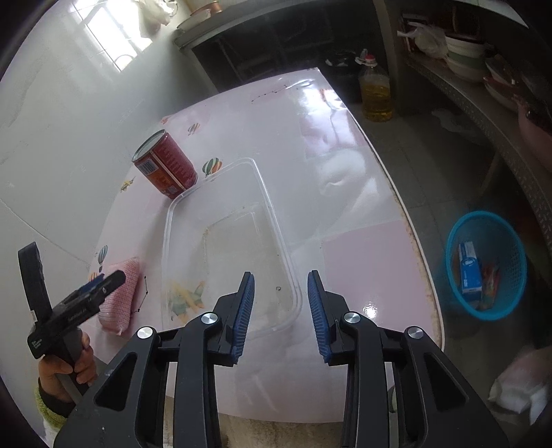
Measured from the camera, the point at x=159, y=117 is 0.654 meters away.
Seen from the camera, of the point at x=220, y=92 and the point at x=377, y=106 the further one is the point at x=220, y=92.
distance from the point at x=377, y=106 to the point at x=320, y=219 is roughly 0.951 meters
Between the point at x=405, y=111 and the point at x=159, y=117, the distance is 1.089 meters.
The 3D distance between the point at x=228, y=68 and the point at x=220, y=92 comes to 0.326 meters.
